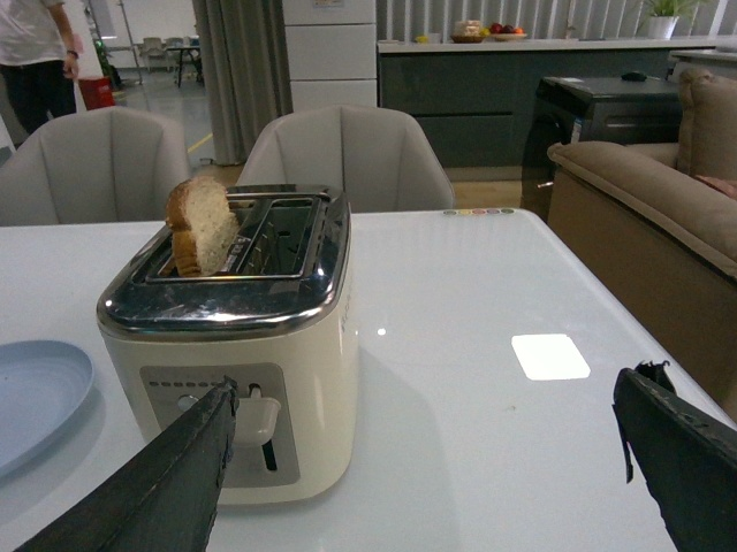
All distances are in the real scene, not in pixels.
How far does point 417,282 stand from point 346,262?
0.34 meters

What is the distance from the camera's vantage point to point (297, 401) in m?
0.28

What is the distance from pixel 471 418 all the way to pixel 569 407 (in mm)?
98

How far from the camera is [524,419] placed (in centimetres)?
43.2

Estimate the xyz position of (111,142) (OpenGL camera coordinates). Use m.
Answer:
(-0.583, 0.315, -1.024)

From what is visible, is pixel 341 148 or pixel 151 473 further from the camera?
pixel 341 148

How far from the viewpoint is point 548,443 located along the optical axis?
40.8 centimetres

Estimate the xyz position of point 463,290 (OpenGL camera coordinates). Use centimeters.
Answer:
(12.9, -1.2, -63.2)

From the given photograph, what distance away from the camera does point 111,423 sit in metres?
0.43

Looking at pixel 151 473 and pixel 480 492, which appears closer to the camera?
pixel 151 473

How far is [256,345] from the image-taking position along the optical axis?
10.09 inches

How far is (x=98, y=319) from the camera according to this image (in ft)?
0.87

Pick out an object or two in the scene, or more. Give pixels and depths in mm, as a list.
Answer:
- bread [202,224]: 345 mm
- sofa [645,196]: 1182 mm
- toaster [232,334]: 253 mm

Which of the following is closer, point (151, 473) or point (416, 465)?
point (151, 473)

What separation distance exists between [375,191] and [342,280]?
0.77 metres

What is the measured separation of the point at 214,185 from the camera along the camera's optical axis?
14.94 inches

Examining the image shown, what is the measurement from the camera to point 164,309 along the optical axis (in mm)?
261

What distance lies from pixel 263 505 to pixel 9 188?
100.4 cm
